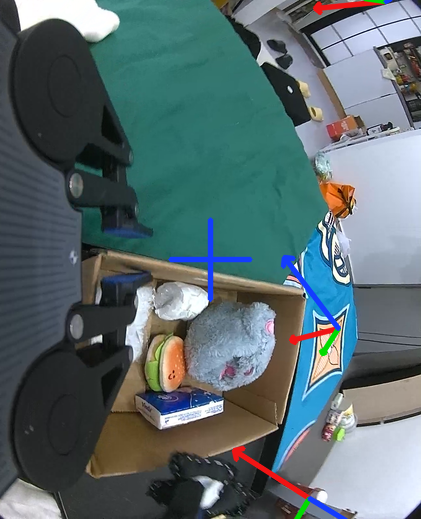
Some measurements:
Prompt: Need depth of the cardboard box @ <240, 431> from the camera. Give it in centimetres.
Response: ~18.4 cm.

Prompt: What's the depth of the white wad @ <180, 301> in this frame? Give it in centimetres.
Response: ~19.4 cm.

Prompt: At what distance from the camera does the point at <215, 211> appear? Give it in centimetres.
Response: ~29.2 cm.

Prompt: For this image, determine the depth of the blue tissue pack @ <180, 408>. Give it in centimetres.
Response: ~16.8 cm.

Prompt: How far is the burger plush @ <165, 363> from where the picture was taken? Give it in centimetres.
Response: ~18.6 cm.

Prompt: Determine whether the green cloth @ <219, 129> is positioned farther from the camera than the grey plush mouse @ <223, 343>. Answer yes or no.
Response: Yes.

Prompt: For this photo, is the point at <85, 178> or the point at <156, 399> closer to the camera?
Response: The point at <85, 178>.

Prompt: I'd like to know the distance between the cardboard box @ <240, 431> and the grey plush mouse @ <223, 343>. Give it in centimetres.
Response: ~9.8 cm.

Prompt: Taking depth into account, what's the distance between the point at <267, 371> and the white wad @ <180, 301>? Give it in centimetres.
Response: ~12.2 cm.

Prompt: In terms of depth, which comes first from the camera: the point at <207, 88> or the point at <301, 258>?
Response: The point at <207, 88>.

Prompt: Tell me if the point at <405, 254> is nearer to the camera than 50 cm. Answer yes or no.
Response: No.

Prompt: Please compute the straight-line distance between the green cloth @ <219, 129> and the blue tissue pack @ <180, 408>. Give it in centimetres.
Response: ~33.5 cm.

